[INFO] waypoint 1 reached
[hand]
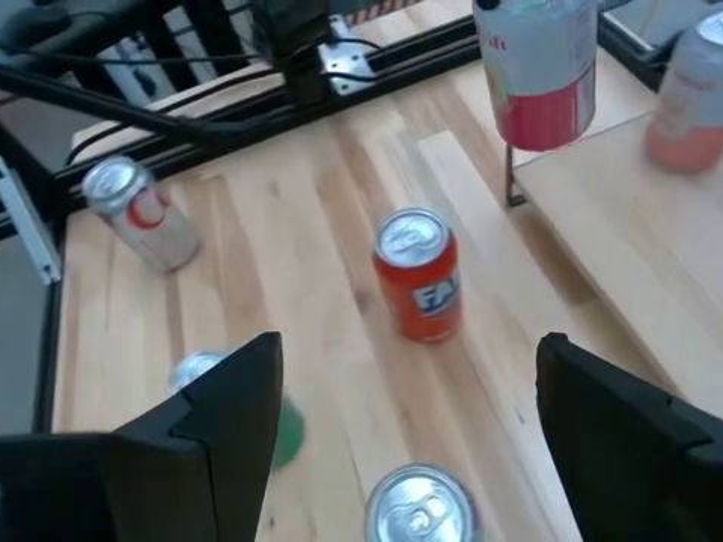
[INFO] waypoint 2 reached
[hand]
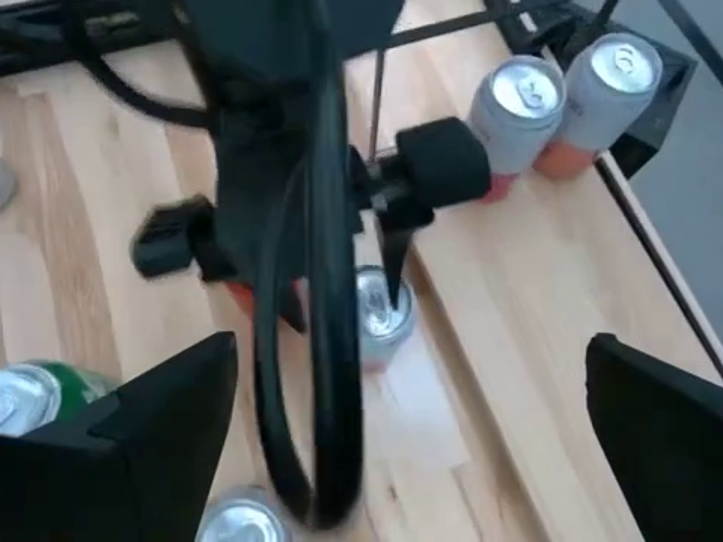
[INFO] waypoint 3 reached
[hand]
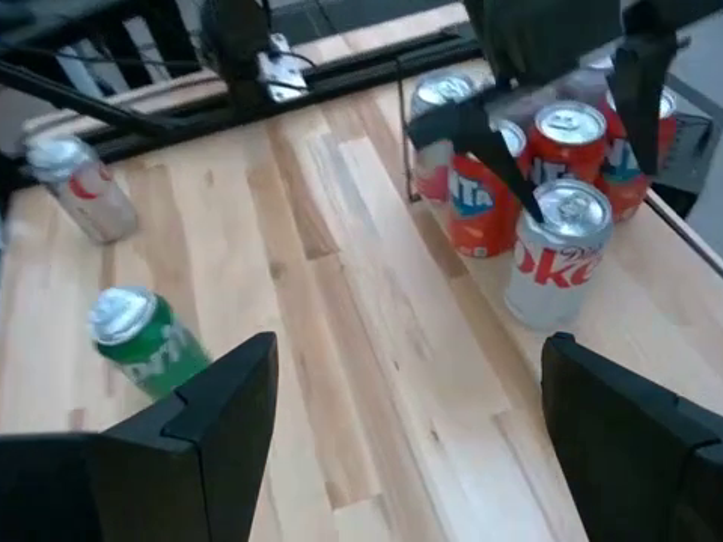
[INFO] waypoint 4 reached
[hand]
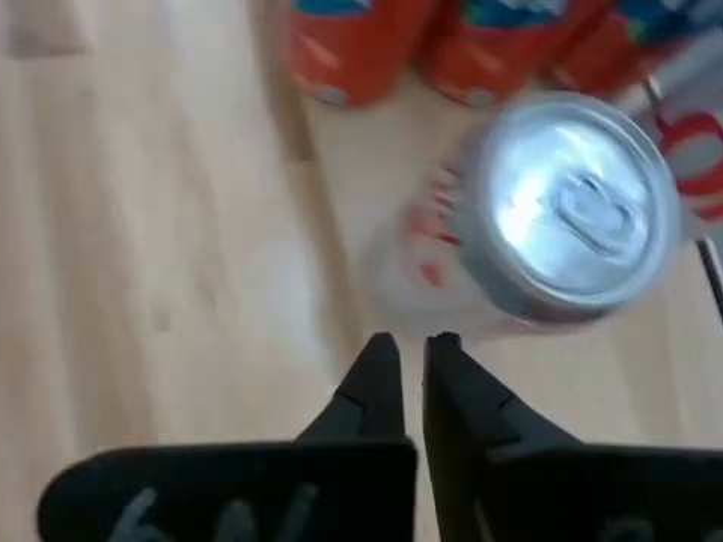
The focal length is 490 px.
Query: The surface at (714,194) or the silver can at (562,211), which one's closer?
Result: The silver can at (562,211).
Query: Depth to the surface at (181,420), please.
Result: Roughly 24.7 centimeters from the viewpoint.
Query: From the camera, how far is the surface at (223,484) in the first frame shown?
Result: About 6.9 centimeters.
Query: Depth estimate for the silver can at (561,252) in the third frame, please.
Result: 34.5 centimeters from the camera.
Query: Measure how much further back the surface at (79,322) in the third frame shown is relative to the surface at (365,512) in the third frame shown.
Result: Estimated 15.4 centimeters.
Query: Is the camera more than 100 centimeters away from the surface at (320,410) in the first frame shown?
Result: no
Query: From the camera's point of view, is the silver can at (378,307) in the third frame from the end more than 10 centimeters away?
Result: yes
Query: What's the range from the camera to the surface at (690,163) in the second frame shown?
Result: It's roughly 152.0 centimeters from the lens.
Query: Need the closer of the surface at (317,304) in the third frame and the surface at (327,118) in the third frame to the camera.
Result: The surface at (317,304) in the third frame sits closer.
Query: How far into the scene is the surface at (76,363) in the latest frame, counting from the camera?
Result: About 24.4 centimeters.
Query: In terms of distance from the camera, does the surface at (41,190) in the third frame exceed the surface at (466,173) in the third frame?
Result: yes
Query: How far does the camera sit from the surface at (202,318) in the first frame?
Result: The camera is 51.1 centimeters from the surface at (202,318) in the first frame.
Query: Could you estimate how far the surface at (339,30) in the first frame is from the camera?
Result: Somewhere near 70.9 centimeters.
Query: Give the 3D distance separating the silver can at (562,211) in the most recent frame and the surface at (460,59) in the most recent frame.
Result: I get 13.0 centimeters.
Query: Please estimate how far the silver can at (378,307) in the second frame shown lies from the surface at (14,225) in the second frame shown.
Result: I get 37.3 centimeters.
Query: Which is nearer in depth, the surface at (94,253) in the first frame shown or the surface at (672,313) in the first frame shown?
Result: Pretty sure it's the surface at (672,313) in the first frame shown.
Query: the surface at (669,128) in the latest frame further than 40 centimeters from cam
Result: no
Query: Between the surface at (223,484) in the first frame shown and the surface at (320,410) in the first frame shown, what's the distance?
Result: Somewhere around 37.1 centimeters.
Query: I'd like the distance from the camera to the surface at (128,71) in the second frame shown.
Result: The surface at (128,71) in the second frame shown sits about 53.4 centimeters away.
